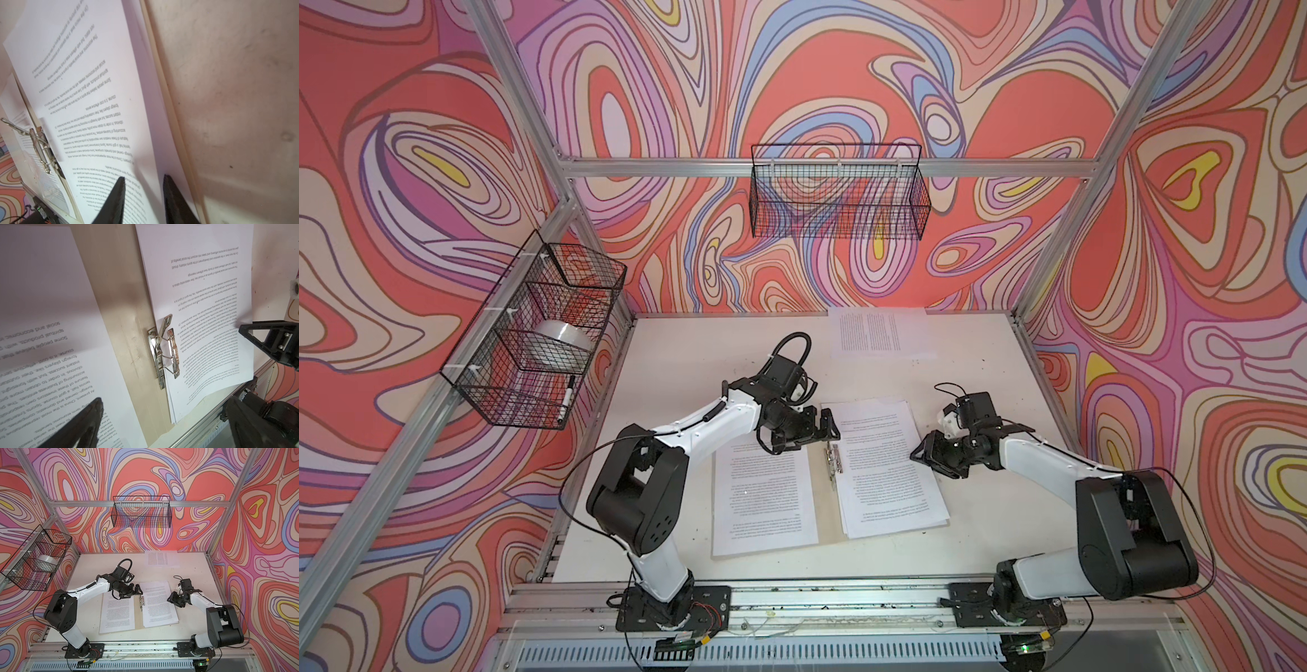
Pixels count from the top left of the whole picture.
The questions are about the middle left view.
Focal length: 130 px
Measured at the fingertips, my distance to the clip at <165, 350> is 0.096 metres.
